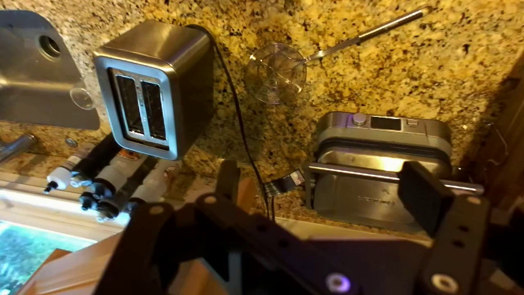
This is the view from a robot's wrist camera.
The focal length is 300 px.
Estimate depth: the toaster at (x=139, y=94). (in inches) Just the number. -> 24.9
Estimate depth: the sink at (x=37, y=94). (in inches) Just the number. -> 45.4
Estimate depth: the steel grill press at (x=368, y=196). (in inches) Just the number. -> 27.5
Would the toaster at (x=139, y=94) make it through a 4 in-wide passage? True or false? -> False.
